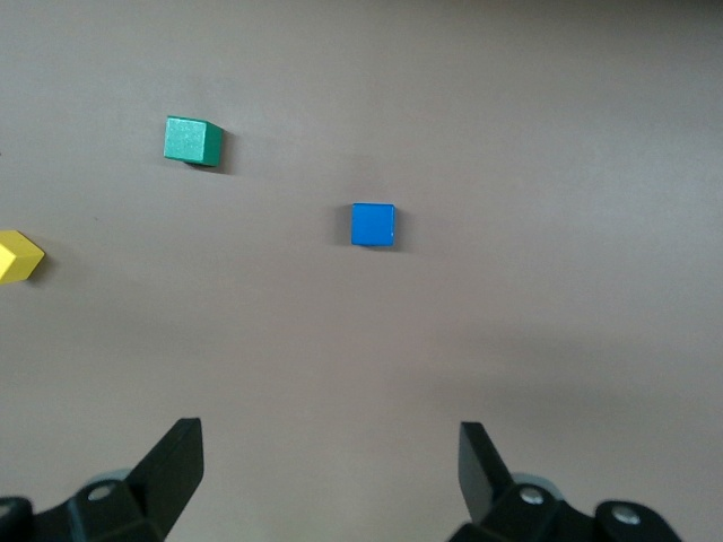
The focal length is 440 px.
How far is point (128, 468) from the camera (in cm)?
62.8
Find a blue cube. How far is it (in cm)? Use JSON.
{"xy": [372, 225], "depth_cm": 52.8}
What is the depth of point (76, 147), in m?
0.570
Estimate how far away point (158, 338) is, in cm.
60.1
